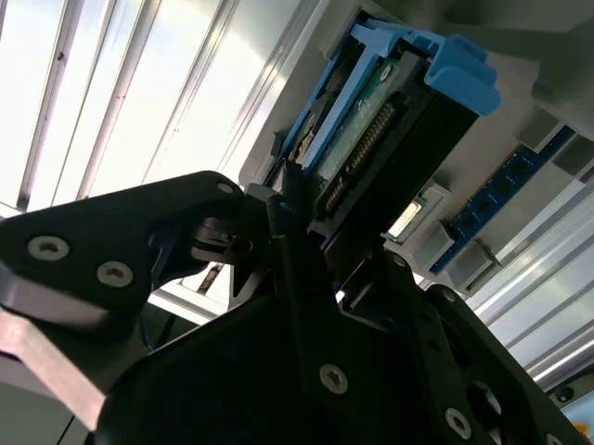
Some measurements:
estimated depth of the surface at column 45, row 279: 0.06 metres
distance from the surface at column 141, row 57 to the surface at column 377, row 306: 0.22 metres
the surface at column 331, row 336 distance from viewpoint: 0.07 metres
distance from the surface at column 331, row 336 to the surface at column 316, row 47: 0.20 metres
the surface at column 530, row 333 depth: 0.35 metres
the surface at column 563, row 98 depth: 0.10 metres
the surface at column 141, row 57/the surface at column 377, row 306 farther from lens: the surface at column 141, row 57
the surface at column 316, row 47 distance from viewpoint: 0.22 metres
